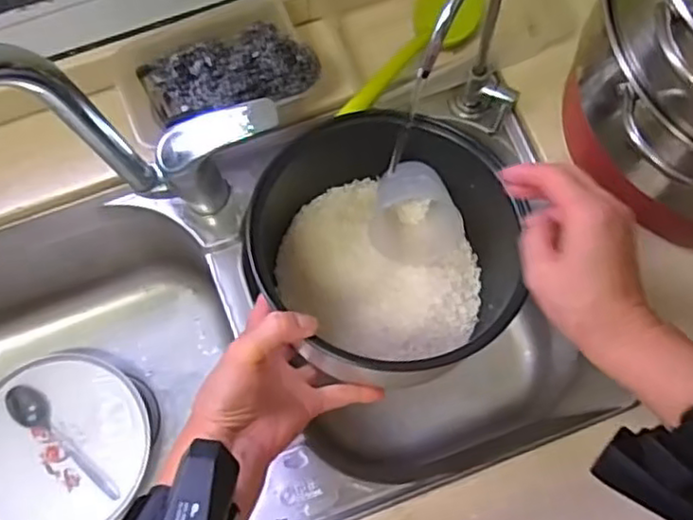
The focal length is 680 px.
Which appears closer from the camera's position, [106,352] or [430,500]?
[430,500]

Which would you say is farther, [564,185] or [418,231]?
[418,231]

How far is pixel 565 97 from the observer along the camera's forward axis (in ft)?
2.095

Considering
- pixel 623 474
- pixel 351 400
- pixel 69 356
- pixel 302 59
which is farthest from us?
pixel 69 356

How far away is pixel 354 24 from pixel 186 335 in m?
0.399

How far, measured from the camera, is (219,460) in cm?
37.1

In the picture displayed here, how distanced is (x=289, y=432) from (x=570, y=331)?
0.194 meters

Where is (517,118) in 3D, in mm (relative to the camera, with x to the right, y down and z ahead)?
(167, -138, 665)

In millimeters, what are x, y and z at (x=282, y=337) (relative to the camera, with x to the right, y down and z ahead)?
(-41, 50, 439)

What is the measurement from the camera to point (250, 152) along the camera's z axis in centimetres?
65.9

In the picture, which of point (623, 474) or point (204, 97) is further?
point (204, 97)

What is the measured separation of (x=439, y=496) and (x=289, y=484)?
0.435ft

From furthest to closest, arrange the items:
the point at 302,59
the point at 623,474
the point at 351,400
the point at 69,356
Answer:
the point at 69,356 → the point at 302,59 → the point at 351,400 → the point at 623,474

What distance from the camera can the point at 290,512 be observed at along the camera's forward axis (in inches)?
23.03

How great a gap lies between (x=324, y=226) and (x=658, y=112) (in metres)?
0.273

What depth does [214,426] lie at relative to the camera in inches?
16.75

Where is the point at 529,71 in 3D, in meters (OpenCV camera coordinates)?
(0.178, -0.183, 0.661)

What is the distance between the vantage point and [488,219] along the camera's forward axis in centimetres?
56.2

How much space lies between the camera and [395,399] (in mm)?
752

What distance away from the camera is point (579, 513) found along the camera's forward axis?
553 mm

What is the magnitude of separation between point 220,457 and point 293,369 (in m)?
0.151

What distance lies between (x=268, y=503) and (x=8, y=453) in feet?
1.138

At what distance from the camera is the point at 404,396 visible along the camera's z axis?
75.3cm
